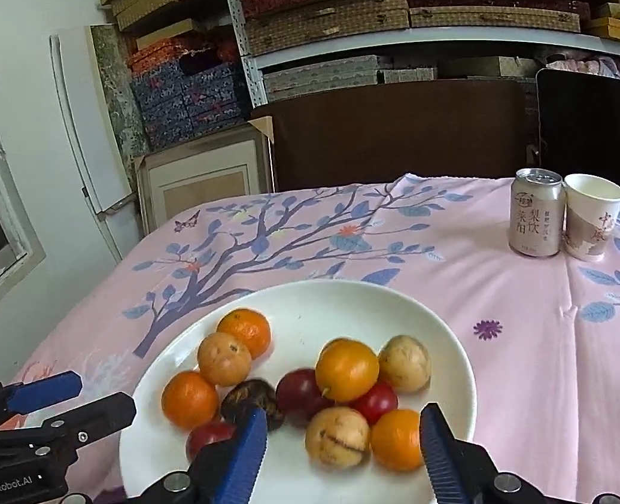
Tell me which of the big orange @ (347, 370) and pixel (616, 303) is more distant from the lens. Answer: pixel (616, 303)
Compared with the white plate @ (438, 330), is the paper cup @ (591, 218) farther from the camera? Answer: Yes
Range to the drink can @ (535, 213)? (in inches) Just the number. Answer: 13.3
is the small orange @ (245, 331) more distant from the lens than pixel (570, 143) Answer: No
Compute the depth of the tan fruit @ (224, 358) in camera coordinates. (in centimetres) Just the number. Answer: 25.1
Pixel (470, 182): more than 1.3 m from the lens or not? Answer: No
